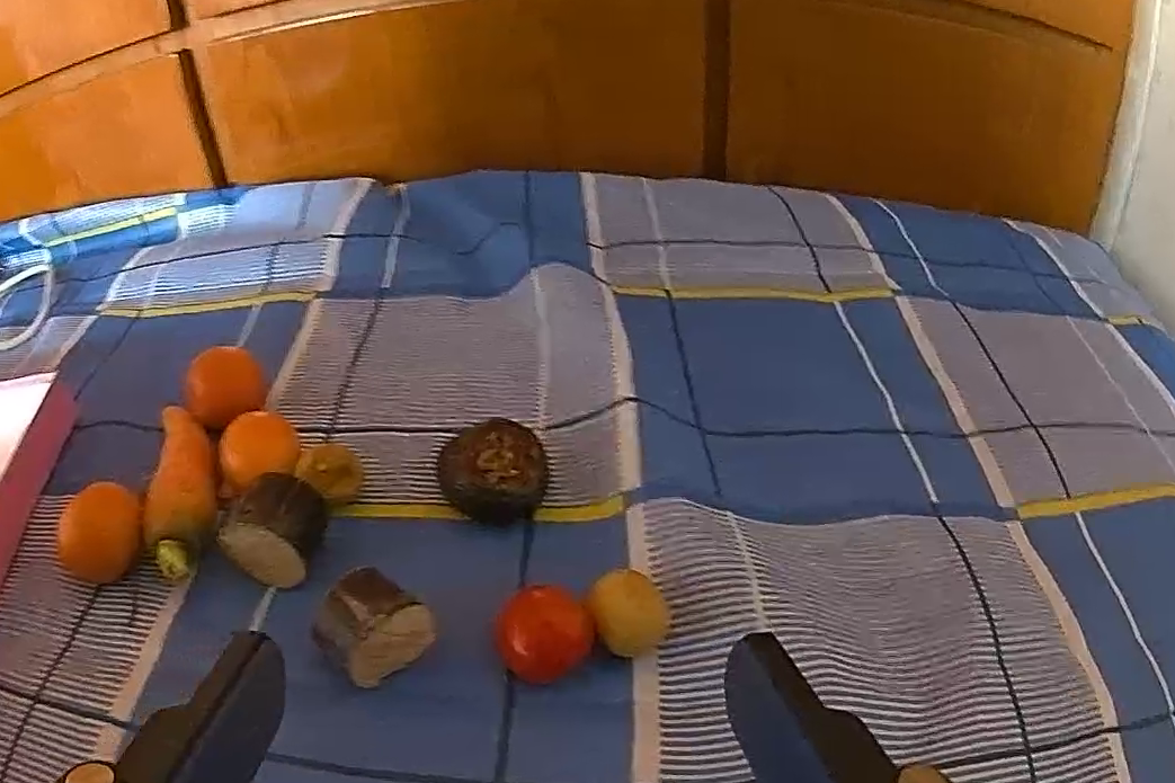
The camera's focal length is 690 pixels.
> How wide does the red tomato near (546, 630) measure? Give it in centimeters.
2.9 centimeters
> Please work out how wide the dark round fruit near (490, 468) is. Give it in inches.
1.6 inches
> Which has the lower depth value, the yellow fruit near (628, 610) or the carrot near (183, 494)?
The yellow fruit
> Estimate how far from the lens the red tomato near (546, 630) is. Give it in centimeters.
20.0 centimeters
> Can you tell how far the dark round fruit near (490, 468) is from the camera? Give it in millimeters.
253 millimeters
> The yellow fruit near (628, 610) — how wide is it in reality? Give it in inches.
0.9 inches
